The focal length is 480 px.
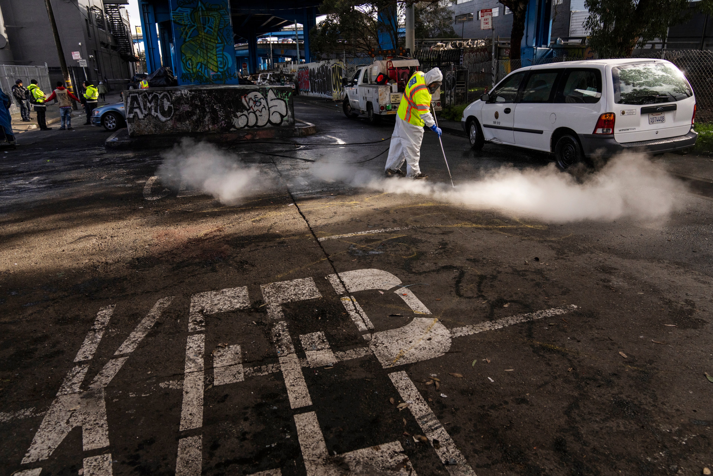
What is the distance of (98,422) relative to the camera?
8.89 ft

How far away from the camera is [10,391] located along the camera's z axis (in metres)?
3.01

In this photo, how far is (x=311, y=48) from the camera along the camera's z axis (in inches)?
1641

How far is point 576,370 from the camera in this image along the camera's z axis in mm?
3064

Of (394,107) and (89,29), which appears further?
(89,29)

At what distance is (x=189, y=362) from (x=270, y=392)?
70 centimetres

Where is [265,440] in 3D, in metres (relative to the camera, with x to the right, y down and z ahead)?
(-0.48, 1.07, 2.55)

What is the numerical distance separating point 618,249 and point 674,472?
10.3 ft

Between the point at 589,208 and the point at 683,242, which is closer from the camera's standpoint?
the point at 683,242

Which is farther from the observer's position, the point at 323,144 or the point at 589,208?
the point at 323,144

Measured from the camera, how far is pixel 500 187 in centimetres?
764

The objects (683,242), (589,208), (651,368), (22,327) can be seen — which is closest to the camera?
(651,368)

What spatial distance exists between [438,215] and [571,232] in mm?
1643

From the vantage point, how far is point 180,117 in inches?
528

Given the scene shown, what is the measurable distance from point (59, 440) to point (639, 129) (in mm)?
8117

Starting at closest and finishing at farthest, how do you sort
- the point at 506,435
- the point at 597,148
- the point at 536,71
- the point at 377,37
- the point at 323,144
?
the point at 506,435 < the point at 597,148 < the point at 536,71 < the point at 323,144 < the point at 377,37

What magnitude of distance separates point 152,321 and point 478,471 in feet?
8.83

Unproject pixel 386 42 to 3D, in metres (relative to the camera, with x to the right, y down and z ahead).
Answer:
(2.23, -14.71, 36.00)

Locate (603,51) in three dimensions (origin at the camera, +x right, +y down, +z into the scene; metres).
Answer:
(6.64, -5.00, 12.86)

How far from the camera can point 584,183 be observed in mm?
7504

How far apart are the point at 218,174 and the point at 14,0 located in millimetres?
39909

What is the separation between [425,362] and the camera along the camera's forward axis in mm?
3191

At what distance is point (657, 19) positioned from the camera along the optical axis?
11.8 m
